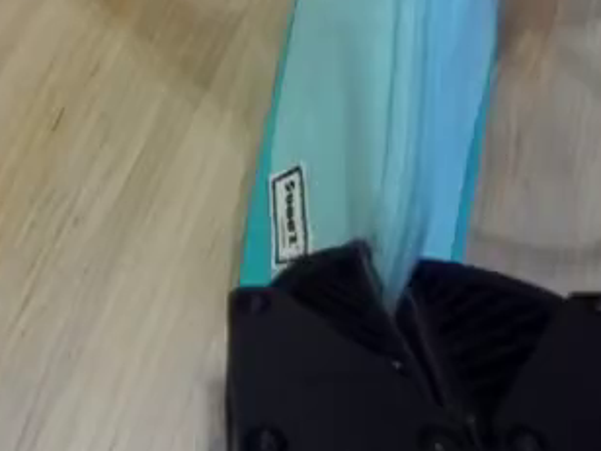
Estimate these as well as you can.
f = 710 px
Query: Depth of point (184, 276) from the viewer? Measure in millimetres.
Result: 276
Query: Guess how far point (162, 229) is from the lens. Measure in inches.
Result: 11.1
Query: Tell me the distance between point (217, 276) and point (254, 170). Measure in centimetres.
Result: 4.8
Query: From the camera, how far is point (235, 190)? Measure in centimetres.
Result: 29.3
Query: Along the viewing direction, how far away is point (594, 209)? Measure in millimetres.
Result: 307
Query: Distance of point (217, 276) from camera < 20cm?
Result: no
